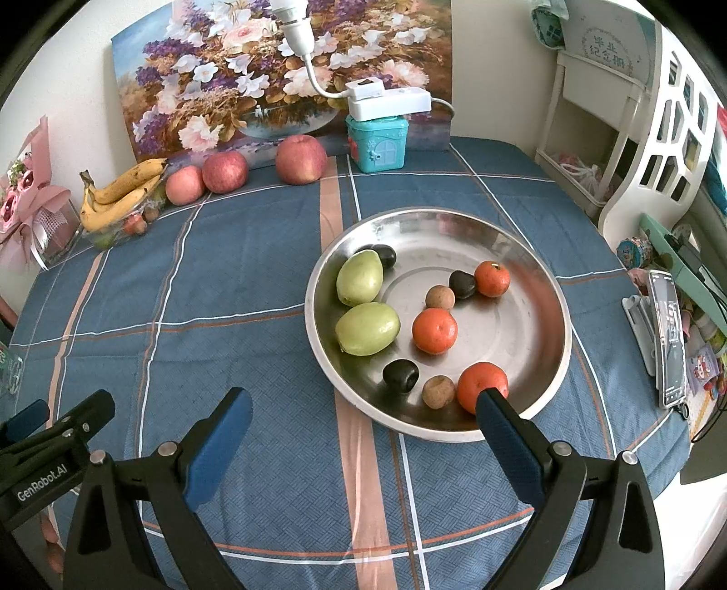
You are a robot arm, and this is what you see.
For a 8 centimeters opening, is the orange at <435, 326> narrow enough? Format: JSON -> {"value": true}
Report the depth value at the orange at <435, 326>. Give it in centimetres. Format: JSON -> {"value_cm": 20.6}
